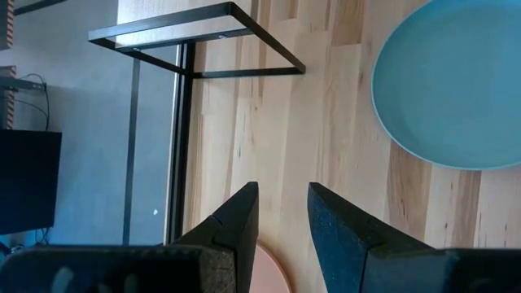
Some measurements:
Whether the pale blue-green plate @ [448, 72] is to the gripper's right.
yes
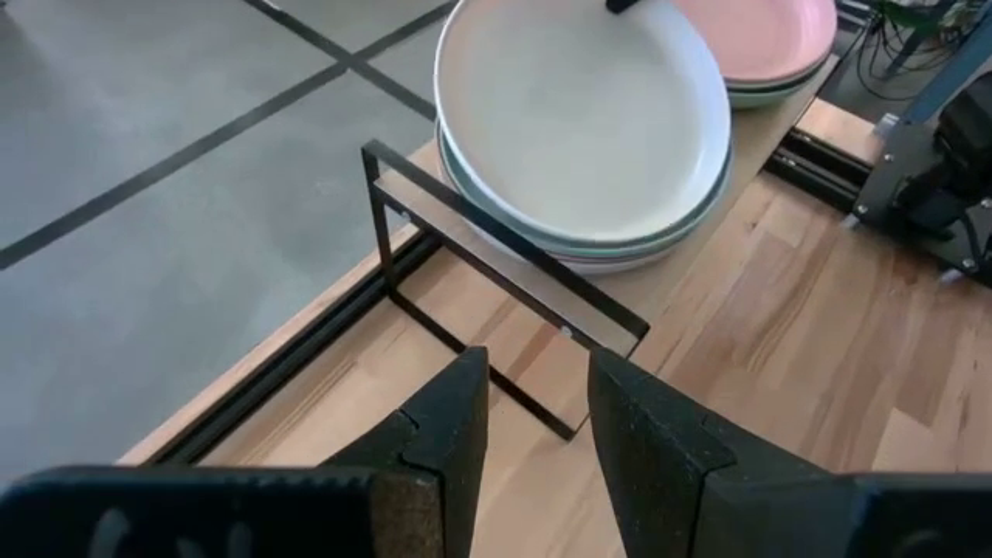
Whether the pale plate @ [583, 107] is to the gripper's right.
yes
